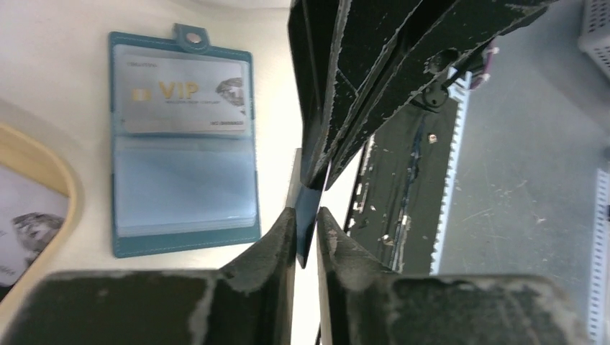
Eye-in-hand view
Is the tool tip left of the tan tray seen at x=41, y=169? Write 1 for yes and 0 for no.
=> 0
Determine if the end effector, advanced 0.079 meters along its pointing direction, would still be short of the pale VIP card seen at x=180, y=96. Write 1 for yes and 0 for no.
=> 1
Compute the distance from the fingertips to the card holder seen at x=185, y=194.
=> roughly 0.115 meters
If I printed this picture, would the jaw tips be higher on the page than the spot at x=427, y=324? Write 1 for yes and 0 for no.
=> 1
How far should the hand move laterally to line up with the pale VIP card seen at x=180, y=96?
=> left by 0.092 meters
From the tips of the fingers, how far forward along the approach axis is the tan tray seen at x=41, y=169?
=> roughly 0.045 meters
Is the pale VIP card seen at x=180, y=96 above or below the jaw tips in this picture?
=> above
